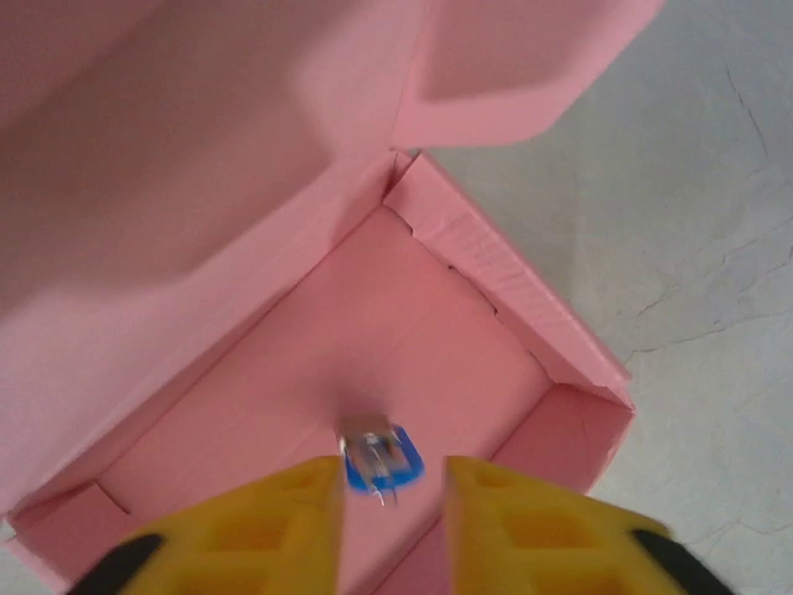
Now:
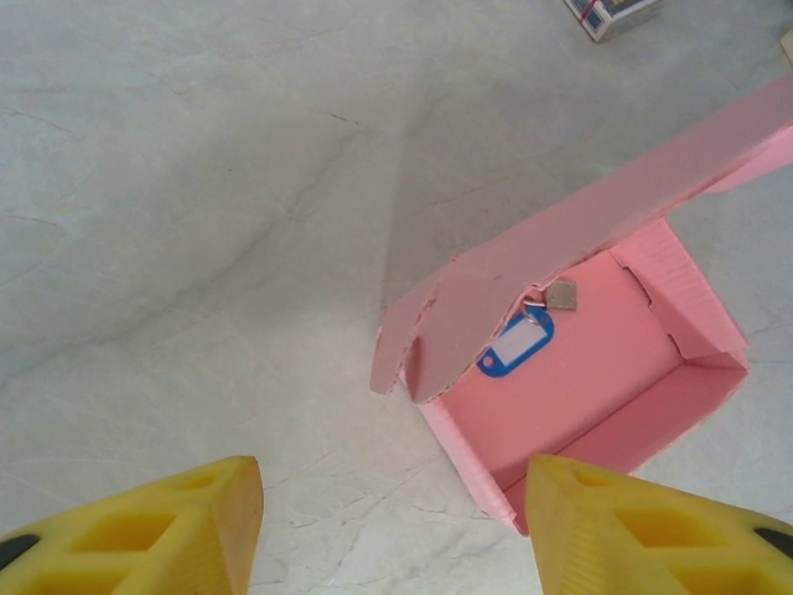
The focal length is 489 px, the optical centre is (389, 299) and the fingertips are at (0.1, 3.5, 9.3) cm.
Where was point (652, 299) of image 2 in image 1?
[496, 307]
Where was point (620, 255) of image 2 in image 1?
[437, 251]
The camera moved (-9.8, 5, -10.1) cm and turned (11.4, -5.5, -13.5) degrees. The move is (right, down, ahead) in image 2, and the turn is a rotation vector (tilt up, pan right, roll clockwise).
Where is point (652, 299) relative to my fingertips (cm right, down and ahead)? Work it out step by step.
Match in image 1: (496, 307)
Lens distortion: small
With the camera's turn undone = (496, 307) rotated by (-11.4, 5.5, 13.5) degrees = (533, 439)
Shift in y = 439 - 299 = 140 px
Pixels from centre = 439 - 299 = 140 px
Depth = (focal length * move down - pixels from centre * move ahead) / shift = (489 * 5 - 140 * (-10.1)) / 140 = (2445 - (-1414)) / 140 = 3859 / 140 = 27.6 cm
Right of the camera: about 15.1 cm
Down from the camera: about 0.0 cm
Offset = (right, down, depth) - fingertips = (15.1, 0.0, 27.6) - (0.1, 3.5, 9.3) = (15.0, -3.5, 18.3) cm
Between the fingers? no
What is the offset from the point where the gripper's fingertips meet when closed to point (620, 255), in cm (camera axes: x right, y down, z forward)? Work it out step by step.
Match in image 1: (437, 251)
Lens distortion: small
With the camera's turn undone = (437, 251) rotated by (-11.4, 5.5, 13.5) degrees = (483, 366)
Shift in x = 483 - 620 = -137 px
Pixels from centre = 483 - 389 = 94 px
Depth = (focal length * move right - pixels from centre * move ahead) / shift = (489 * (-9.8) - 94 * (-10.1)) / (-137) = (-4792.2 - (-949.4)) / (-137) = -3842.8 / (-137) = 28.0 cm
Right of the camera = (x - centre x) * depth / focal length = (620 - 389) * 28.0 / 489 = 13.2 cm
Down from the camera = (y - centre y) * depth / focal length = (255 - 299) * 28.0 / 489 = -2.5 cm
Offset = (right, down, depth) - fingertips = (13.2, -2.5, 28.0) - (0.1, 3.5, 9.3) = (13.1, -6.0, 18.7) cm
Between the fingers? no
